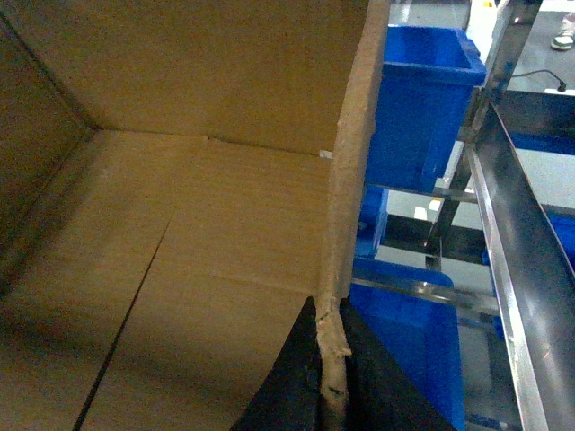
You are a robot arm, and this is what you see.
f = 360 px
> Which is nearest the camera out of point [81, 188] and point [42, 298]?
Point [42, 298].
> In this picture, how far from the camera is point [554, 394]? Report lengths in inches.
About 12.6 inches.
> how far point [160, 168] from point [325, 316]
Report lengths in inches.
About 11.8 inches.
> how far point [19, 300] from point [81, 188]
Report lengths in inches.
About 4.3 inches.
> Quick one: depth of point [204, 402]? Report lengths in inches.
About 9.2 inches.
